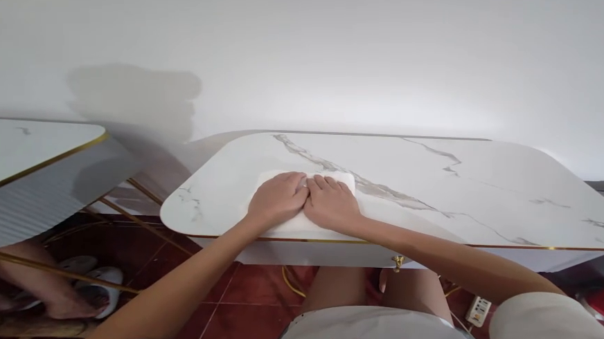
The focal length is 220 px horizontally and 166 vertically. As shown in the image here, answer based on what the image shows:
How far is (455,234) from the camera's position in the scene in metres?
0.290

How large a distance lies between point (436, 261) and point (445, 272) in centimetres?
2.2

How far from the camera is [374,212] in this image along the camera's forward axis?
359 millimetres

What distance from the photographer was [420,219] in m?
0.327

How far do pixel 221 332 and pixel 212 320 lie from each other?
8.9 centimetres

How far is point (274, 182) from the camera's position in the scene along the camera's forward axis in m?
0.392

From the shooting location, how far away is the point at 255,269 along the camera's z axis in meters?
1.206

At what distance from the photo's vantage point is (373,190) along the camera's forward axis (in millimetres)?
406

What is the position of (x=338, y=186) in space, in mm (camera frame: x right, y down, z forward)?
(62, 39, 380)

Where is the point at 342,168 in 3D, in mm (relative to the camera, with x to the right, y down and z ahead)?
(89, -4, 484)

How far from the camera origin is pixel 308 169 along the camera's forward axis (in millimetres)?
494

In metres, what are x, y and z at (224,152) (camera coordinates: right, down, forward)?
(-0.172, -0.049, 0.595)

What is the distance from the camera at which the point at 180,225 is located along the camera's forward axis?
396mm

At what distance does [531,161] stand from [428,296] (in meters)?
0.508

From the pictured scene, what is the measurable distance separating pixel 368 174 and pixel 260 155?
0.263 metres

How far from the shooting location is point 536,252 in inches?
11.76
